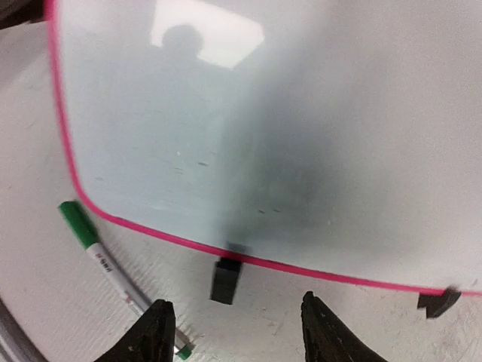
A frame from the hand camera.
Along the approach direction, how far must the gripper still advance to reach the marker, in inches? 3.1
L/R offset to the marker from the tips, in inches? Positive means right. -4.9
